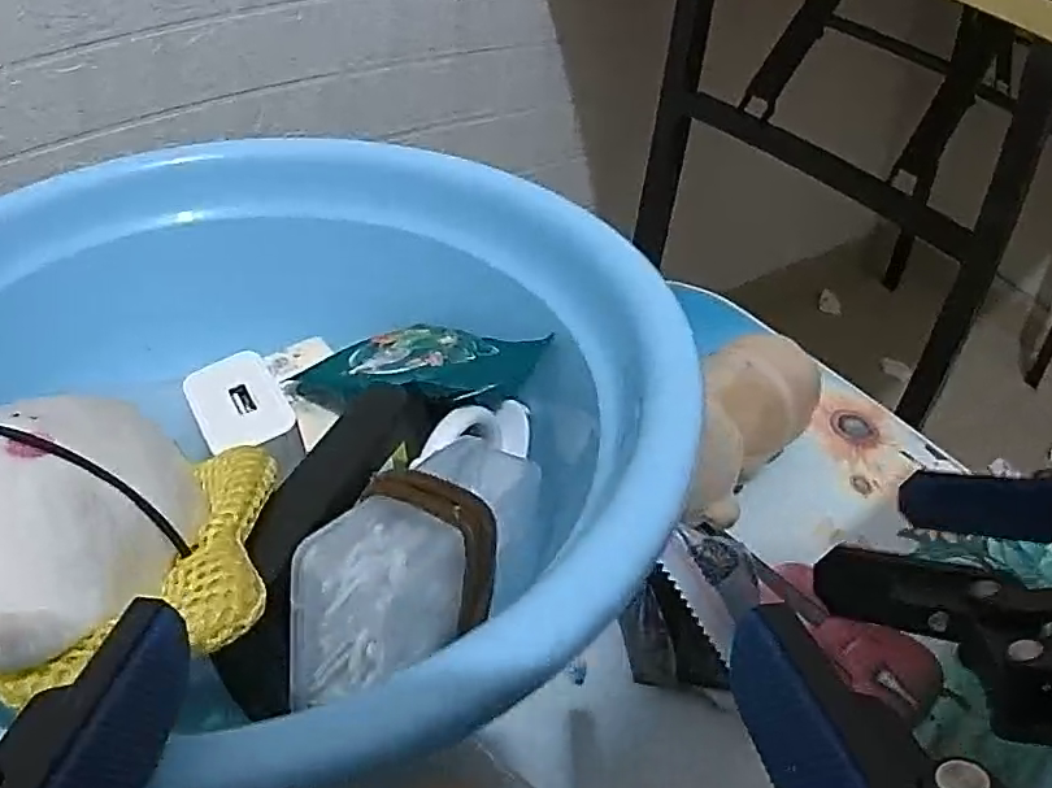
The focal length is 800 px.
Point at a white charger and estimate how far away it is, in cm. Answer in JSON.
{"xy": [239, 406], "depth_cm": 21.4}
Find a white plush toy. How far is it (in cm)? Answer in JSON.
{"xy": [38, 526], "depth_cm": 13.8}
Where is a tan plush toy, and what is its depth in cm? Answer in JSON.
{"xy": [759, 406], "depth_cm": 26.0}
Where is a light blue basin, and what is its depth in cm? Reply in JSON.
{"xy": [622, 355], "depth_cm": 20.4}
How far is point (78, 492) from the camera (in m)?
0.15
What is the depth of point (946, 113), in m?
0.60
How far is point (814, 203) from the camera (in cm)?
132.8
